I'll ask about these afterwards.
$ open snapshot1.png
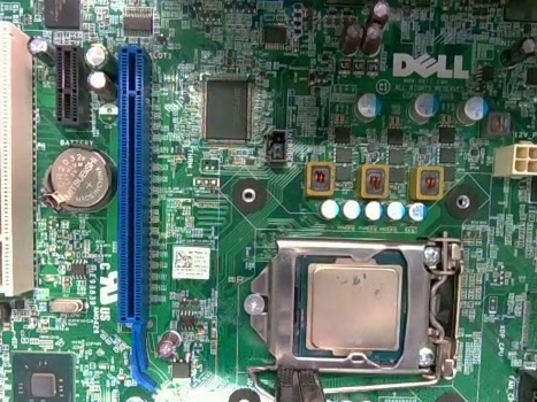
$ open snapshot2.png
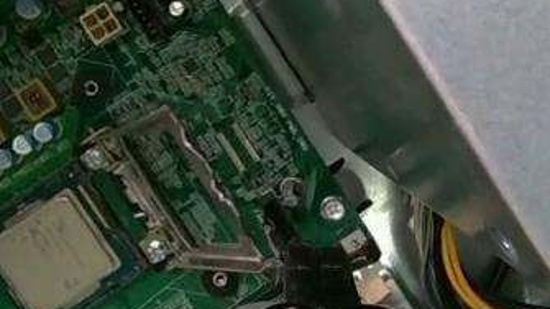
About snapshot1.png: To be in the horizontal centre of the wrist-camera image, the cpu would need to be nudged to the left.
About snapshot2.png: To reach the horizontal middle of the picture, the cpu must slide right.
